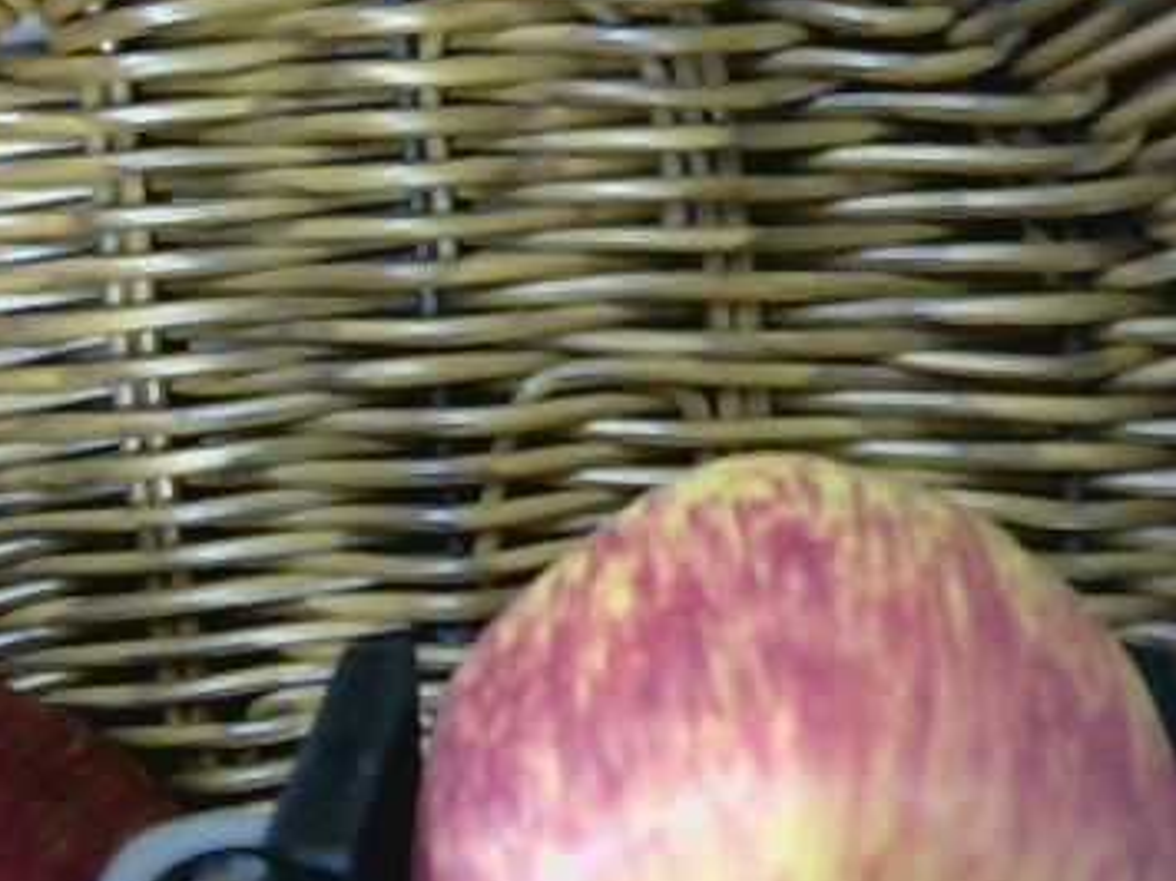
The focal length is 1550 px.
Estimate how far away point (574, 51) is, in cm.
16.4
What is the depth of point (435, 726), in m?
0.125
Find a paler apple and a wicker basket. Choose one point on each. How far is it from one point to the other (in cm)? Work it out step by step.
Paler apple: pixel (800, 750), depth ~ 10.5 cm
Wicker basket: pixel (313, 4), depth ~ 16.3 cm
Offset across the image ~ 7.4 cm
Depth offset = 16.3 - 10.5 = 5.8 cm
Distance = sqrt(offset across the image**2 + depth offset**2) = sqrt(7.4**2 + 5.8**2) = 9.4 cm
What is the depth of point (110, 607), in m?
0.175
